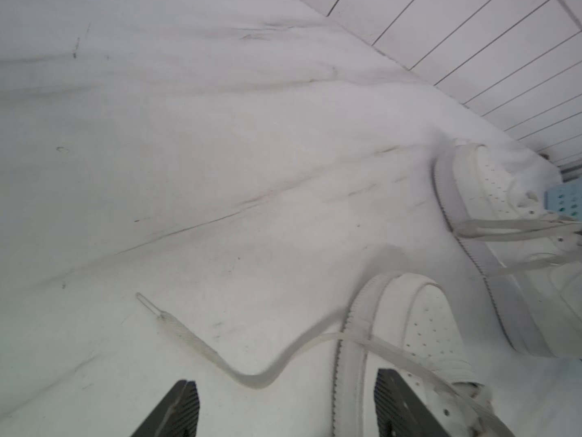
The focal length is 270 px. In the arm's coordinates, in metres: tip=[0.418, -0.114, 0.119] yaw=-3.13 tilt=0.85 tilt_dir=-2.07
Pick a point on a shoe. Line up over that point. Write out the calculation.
Shoe: at (548, 269)
Going straight down, the gripper lands at: (197, 351)
Error right in the image ~ 0.341 m
Error up in the image ~ 0.060 m
Image right, in the arm's axes = (cos(yaw), sin(yaw)) = (cos(-3.13), sin(-3.13)) = (-1.000, -0.012)
Image up, in the arm's axes = (-sin(yaw), cos(yaw)) = (0.012, -1.000)
Move = error right * image right + error up * image up = 0.341 * (-1.000, -0.012) + 0.060 * (0.012, -1.000) = (-0.340, -0.064) m
Target = tip + move = (0.418, -0.114) + (-0.340, -0.064) = (0.078, -0.178) m
Length of the move = sqrt((-0.340)**2 + (-0.064)**2) = 0.346 m
Already lined up (within 0.02 m)? 0.346 >= 0.02, so no
